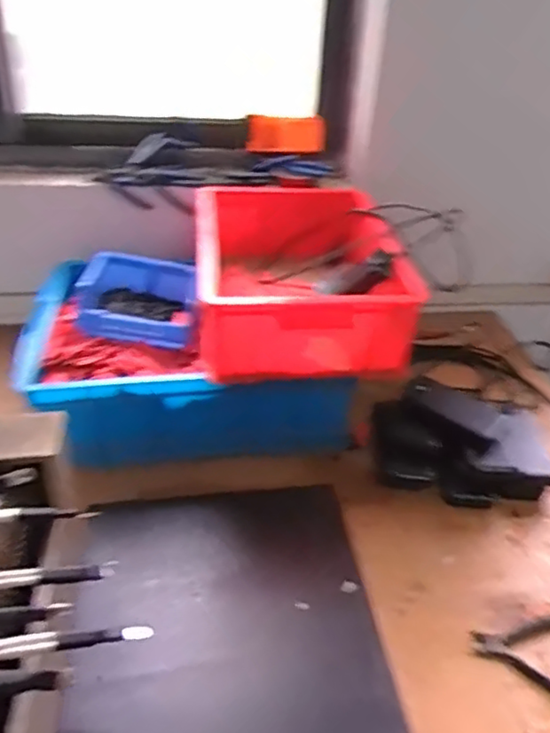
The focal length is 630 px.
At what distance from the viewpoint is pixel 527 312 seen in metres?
1.32

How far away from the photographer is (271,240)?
3.699 feet

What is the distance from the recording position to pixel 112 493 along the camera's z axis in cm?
93.9

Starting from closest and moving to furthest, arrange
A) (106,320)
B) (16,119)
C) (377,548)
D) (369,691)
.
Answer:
1. (369,691)
2. (377,548)
3. (106,320)
4. (16,119)

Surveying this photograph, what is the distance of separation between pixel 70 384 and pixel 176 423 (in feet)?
0.52

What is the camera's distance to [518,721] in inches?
28.12

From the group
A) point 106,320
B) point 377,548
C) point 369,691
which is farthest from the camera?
point 106,320

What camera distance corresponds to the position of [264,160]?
1148mm

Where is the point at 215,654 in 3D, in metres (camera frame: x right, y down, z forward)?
(-0.066, 0.321, 0.767)

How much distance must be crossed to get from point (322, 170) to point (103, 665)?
83.4 centimetres

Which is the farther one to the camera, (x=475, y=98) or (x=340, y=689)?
(x=475, y=98)

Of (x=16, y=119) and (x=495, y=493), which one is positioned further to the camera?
(x=16, y=119)

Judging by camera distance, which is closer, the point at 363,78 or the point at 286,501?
the point at 286,501

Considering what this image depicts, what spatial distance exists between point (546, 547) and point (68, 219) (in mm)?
946

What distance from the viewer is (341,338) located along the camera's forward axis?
86.4cm

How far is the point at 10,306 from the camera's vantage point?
4.062 feet

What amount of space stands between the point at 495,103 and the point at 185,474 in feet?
2.92

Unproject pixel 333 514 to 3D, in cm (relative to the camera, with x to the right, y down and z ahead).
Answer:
(8.2, 20.1, 91.0)

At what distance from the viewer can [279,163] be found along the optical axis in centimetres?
112.6

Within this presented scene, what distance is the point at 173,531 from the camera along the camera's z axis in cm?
89.2

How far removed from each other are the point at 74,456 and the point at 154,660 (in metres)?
0.31

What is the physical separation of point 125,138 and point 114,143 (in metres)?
0.02

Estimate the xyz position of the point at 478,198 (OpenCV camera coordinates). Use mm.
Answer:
(428, -354, 1279)
